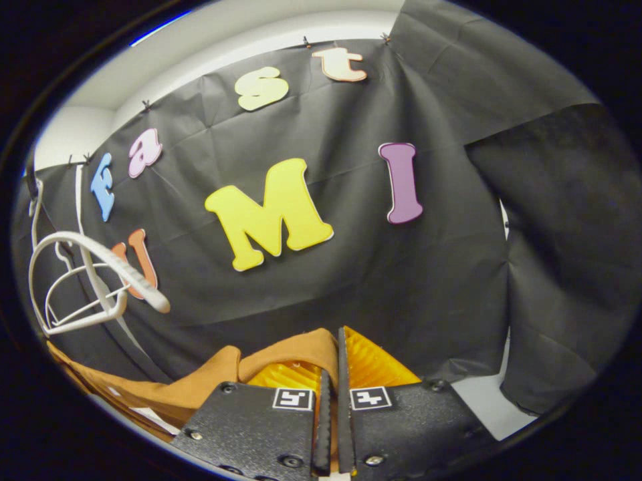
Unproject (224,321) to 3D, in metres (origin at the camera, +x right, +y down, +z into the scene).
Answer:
(-0.336, 0.310, 0.642)

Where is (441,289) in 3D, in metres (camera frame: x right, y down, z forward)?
(0.443, 0.205, 0.691)

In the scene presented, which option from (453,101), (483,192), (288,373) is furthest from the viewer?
(483,192)

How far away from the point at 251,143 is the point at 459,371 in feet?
4.941

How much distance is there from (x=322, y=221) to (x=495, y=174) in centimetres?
60.6

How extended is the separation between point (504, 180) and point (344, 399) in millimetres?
757

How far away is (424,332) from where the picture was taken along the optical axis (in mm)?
718

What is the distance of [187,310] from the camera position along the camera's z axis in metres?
0.626

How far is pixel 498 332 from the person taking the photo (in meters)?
0.690

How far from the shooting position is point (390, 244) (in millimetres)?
672

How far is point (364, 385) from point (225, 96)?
0.987 metres

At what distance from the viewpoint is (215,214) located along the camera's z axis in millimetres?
644

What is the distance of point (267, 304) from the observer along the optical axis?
658 millimetres

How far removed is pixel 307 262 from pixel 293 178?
11.91 inches

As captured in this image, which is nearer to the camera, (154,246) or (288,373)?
(288,373)

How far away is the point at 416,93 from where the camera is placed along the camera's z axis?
559 millimetres

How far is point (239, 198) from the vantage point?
643 millimetres

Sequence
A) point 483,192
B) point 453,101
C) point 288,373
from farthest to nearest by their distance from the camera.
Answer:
1. point 483,192
2. point 453,101
3. point 288,373

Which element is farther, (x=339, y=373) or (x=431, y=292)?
(x=431, y=292)

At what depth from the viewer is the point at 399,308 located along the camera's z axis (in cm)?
70.3

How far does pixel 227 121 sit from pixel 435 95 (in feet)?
2.490

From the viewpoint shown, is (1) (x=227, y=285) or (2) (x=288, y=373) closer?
(2) (x=288, y=373)

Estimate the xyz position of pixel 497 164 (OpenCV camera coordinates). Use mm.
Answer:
(542, -277, 459)
